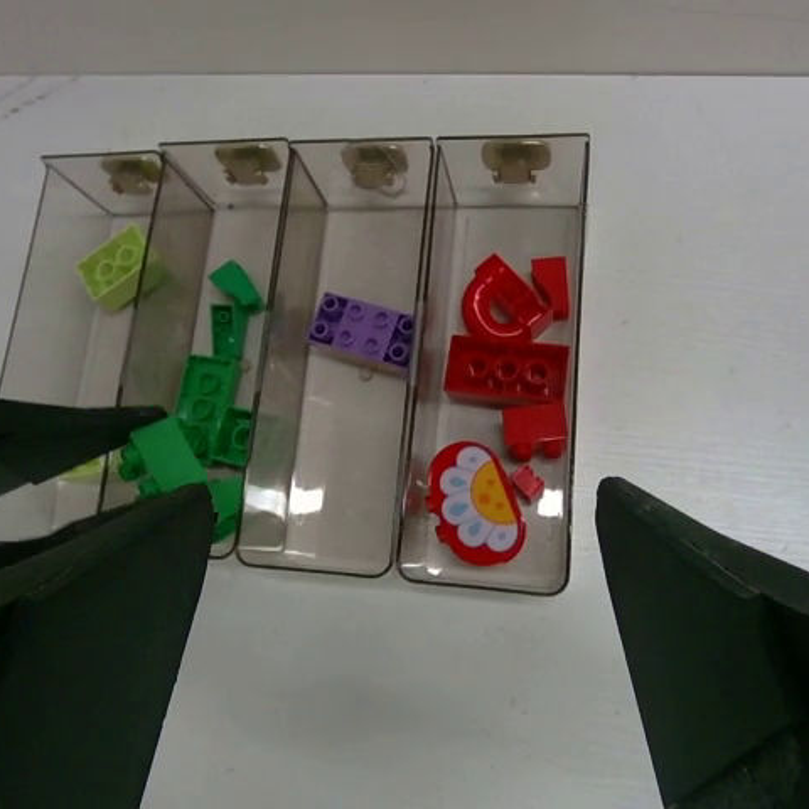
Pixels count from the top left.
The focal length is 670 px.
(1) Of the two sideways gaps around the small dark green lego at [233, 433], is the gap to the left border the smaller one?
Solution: yes
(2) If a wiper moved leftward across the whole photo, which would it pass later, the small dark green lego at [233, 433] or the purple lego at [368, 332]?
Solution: the small dark green lego
